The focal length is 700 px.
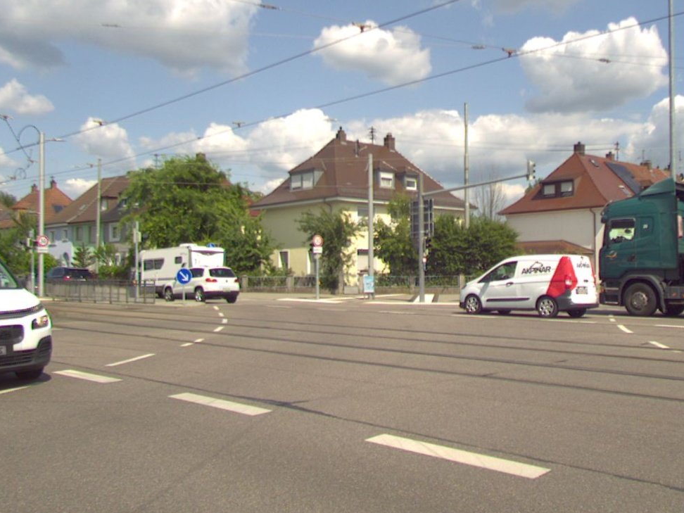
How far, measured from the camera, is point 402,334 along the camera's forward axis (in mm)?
15937

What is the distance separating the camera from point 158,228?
51.1 metres

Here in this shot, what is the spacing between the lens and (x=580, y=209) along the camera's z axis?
172 ft

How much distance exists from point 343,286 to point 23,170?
19.2 metres

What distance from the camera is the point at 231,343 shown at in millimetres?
14639

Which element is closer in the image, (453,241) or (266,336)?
(266,336)

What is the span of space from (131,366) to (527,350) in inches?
257

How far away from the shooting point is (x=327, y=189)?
48181 millimetres

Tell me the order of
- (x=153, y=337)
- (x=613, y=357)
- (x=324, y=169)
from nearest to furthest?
1. (x=613, y=357)
2. (x=153, y=337)
3. (x=324, y=169)

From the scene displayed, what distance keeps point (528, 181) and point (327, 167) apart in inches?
851

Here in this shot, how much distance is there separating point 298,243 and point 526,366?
133 ft

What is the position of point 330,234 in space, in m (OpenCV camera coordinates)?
(-0.62, -1.30, 43.10)

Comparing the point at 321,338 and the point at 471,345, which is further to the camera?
the point at 321,338

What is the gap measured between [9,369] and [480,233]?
117ft

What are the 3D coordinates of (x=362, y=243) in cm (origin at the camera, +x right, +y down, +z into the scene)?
(147, -85, 4792)

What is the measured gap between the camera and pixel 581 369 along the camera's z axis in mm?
9805

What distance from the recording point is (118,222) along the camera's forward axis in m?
65.8

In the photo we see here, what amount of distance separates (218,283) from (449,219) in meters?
18.1

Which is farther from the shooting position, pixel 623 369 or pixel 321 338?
pixel 321 338

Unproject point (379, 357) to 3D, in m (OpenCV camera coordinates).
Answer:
(0.64, 1.64, 11.75)

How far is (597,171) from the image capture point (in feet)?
187

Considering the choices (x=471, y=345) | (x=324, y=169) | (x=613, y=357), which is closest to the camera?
(x=613, y=357)

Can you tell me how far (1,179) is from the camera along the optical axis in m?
31.7
